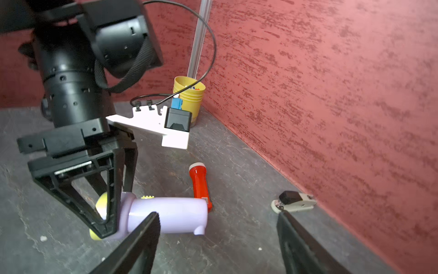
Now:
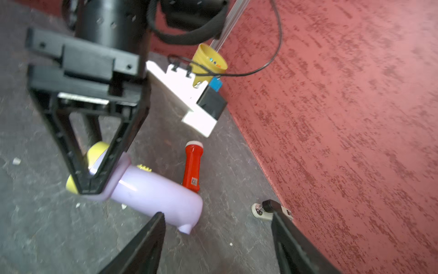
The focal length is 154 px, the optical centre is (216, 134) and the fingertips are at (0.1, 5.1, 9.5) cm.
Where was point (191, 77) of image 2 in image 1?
[154, 108]
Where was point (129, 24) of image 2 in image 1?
[87, 96]
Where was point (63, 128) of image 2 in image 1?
[69, 195]
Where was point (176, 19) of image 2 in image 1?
[121, 71]
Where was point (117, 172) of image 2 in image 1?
[124, 209]
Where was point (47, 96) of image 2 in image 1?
[49, 177]
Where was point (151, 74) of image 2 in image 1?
[119, 123]
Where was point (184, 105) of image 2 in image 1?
[158, 133]
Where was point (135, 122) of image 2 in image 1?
[118, 166]
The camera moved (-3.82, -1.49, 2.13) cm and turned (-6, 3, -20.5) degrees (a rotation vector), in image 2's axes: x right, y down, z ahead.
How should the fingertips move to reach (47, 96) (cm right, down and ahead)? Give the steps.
Match in image 1: (49, 177)
Lens distortion: small
With the camera's turn undone = (49, 177) rotated by (6, -3, 20.5) degrees = (29, 97)
Parallax in x = 29 - 47 = -18 px
Pixels from centre = 29 - 216 = -187 px
Depth = (focal length × move right - pixels from centre × move ahead) / parallax = (154 × (-3.82) - (-187) × 2.13) / (-18) = (-588.28 - (-398.31)) / (-18) = -189.97 / (-18) = 10.6 cm
Right of the camera ≈ -11.6 cm
Down from the camera ≈ -2.4 cm
Offset = (right, down, depth) - fingertips = (-11.6, -2.4, 10.6) - (0.1, 5.1, 9.5) = (-11.7, -7.5, 1.1) cm
Between the fingers? no
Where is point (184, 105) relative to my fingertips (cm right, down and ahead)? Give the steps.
Match in image 1: (158, 133)
Lens distortion: small
With the camera's turn undone = (158, 133) rotated by (6, -3, 20.5) degrees = (155, 94)
Parallax in x = 155 - 184 = -29 px
Pixels from centre = 155 - 216 = -61 px
Depth = (focal length × move right - pixels from centre × move ahead) / parallax = (154 × (-3.82) - (-61) × 2.13) / (-29) = (-588.28 - (-129.93)) / (-29) = -458.35 / (-29) = 15.8 cm
Right of the camera ≈ -3.3 cm
Down from the camera ≈ -2.7 cm
Offset = (right, down, depth) - fingertips = (-3.3, -2.7, 15.8) - (0.1, 5.1, 9.5) = (-3.4, -7.8, 6.3) cm
Between the fingers? no
